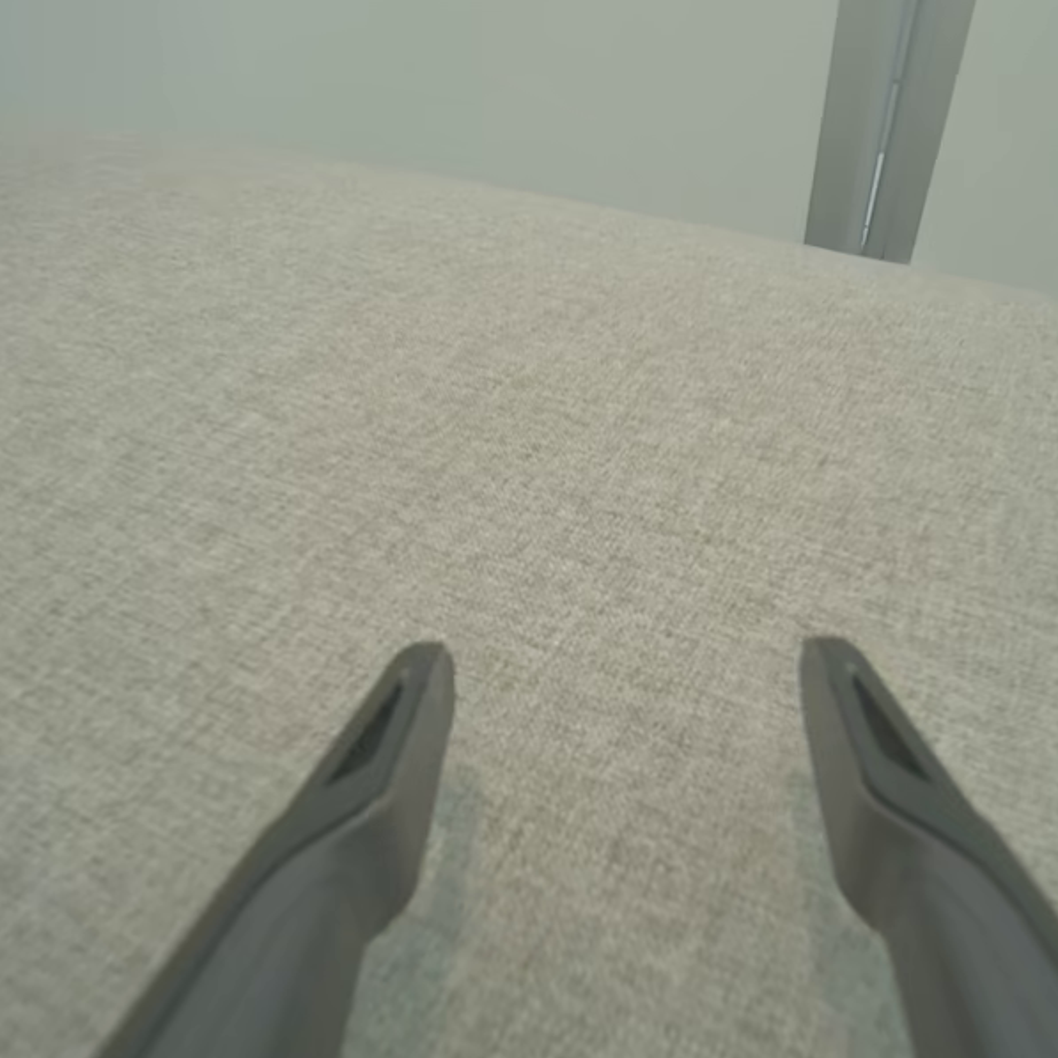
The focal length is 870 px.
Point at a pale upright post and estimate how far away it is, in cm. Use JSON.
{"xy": [881, 101], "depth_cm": 47.4}
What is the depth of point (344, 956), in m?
0.076
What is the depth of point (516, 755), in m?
0.117
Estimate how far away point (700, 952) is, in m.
0.098
